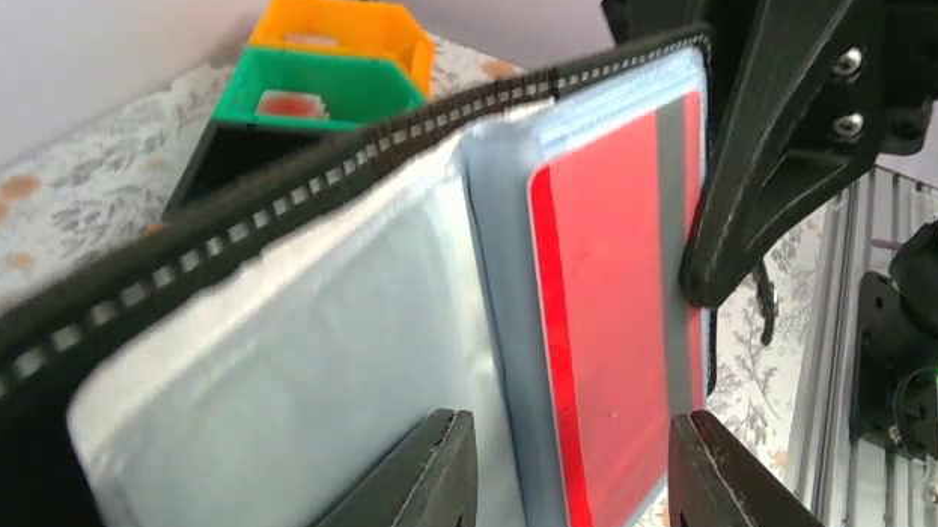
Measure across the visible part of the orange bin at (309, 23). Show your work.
Real size ≈ 18.0 cm
Opposite edges: (269, 8), (432, 56)
Apparent size = √((432 − 269)² + (56 − 8)²) = 170 px
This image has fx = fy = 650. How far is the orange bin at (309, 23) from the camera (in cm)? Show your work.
Depth = focal length × real size / apparent size = 650 × 18.0 / 170 = 68.8 cm
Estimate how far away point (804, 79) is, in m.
0.139
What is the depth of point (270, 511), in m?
0.070
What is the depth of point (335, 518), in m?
0.061
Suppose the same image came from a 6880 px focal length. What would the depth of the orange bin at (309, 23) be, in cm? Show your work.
Depth = focal length × real size / apparent size = 6880 × 18.0 / 170 = 728.5 cm
